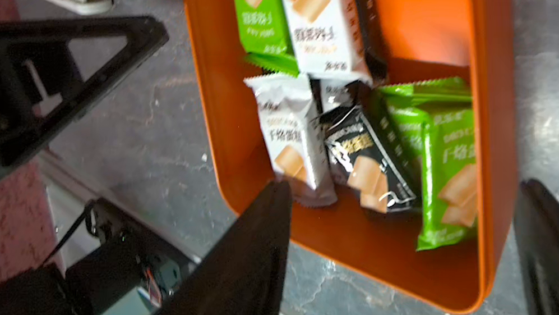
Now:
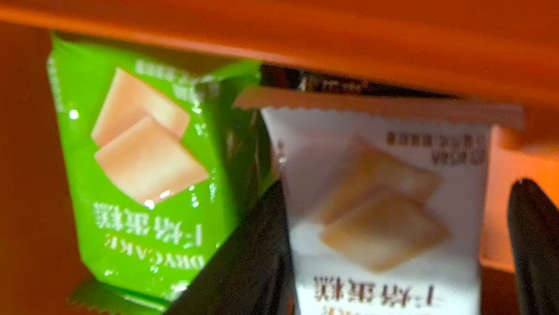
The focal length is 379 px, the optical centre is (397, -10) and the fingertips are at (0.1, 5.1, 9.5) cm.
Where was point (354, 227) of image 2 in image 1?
[301, 1]
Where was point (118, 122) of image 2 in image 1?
out of view
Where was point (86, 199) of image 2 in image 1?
[240, 12]
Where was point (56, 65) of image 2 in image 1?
out of view
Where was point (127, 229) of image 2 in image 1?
[251, 22]
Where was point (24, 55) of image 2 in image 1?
out of view
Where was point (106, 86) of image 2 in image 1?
out of view
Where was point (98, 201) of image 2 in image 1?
[243, 12]
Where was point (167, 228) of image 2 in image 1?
[261, 17]
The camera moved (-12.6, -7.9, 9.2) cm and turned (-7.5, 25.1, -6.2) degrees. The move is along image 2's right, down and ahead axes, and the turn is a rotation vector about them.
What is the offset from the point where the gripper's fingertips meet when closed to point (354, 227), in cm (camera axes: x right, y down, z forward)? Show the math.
Match in image 1: (301, 1)
Lens distortion: small
With the camera's turn undone = (301, 1) rotated by (7.5, -25.1, 6.2) degrees = (87, -77)
Disparity in y = -77 - 227 = -304 px
Pixels from centre = -77 - (-10) = -67 px
Depth = (focal length · move down - pixels from centre · move ahead) / disparity = (379 · (-7.9) - (-67) · 9.2) / (-304) = (-2994.1 - (-616.4)) / (-304) = -2377.7 / (-304) = 7.8 cm
Right of the camera ≈ -0.9 cm
Down from the camera ≈ 4.5 cm
Offset = (right, down, depth) - fingertips = (-0.9, 4.5, 7.8) - (0.1, 5.1, 9.5) = (-1.0, -0.6, -1.7) cm
Between the fingers? maybe
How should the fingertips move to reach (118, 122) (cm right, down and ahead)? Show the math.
Match in image 1: out of view, so can't triangulate
Depth ≈ 8.3 cm
Right of the camera ≈ -6.1 cm
Down from the camera ≈ 2.7 cm
Offset = (right, down, depth) - fingertips = (-6.1, 2.7, 8.3) - (0.1, 5.1, 9.5) = (-6.2, -2.4, -1.2) cm
Between the fingers? no
